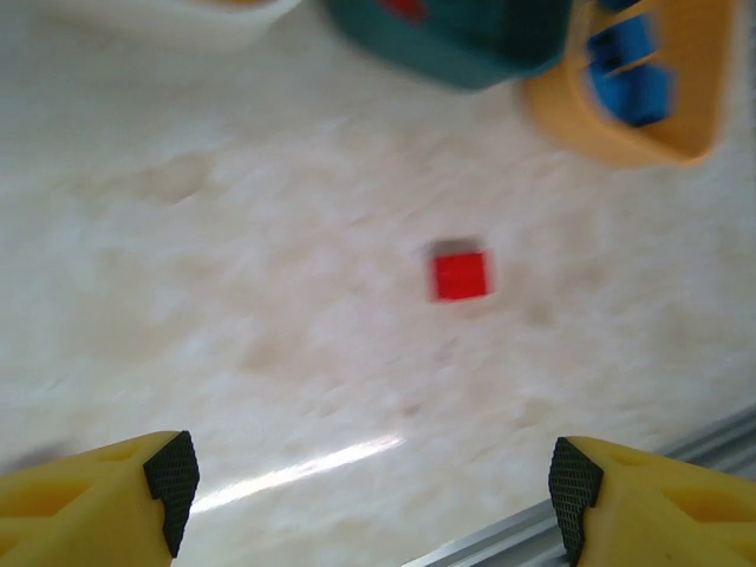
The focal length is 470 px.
Suppose a grasp at the current spot misses the red lego at (x=460, y=275). Seen from the camera, which side of the red lego at (x=460, y=275) did the empty grasp land on, right or left? Return JSON.
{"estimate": "left"}
Hit the orange container at (x=644, y=112) from its left side, as seen in the image: would it move toward the picture's middle? Return JSON.
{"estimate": "no"}
